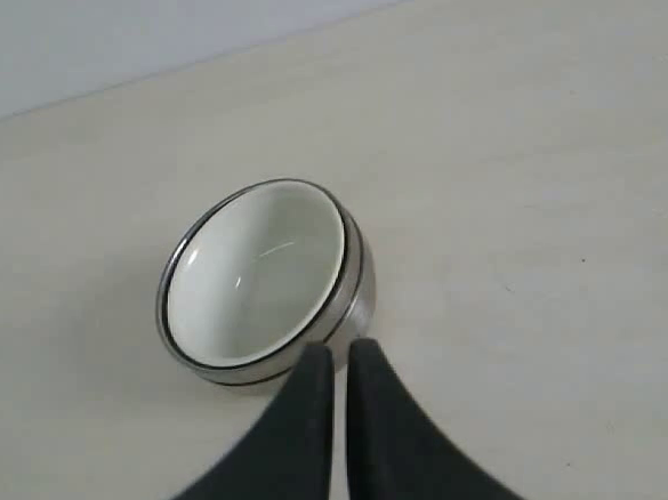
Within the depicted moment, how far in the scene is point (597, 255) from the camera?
1.114 ft

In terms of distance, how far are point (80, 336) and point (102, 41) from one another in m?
0.39

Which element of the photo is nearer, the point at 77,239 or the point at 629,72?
the point at 629,72

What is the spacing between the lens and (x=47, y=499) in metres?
0.42

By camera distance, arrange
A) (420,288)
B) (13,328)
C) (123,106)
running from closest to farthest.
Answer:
(420,288) < (13,328) < (123,106)

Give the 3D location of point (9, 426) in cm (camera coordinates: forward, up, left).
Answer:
(48.4, -14.7, 27.1)

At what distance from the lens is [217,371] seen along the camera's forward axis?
0.32 metres

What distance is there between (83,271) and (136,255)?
64 millimetres

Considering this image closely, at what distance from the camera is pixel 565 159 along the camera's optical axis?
0.39 metres

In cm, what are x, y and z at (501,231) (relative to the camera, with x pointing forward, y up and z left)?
(37.8, 1.3, -11.3)

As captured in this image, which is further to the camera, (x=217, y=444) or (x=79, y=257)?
(x=79, y=257)

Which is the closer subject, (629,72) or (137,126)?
(629,72)

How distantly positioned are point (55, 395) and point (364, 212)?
0.30 m

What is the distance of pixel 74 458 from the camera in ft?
1.42

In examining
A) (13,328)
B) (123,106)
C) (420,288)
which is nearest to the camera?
(420,288)

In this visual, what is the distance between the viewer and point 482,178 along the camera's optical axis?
0.41 metres

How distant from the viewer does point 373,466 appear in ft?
0.24

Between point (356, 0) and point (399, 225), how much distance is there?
300 mm

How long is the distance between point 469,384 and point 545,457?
55mm

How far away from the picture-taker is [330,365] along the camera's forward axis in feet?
0.35

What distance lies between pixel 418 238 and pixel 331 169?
0.398ft

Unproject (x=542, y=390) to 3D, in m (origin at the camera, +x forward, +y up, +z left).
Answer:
(0.311, -0.077, -0.114)

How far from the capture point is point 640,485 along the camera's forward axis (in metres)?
0.27
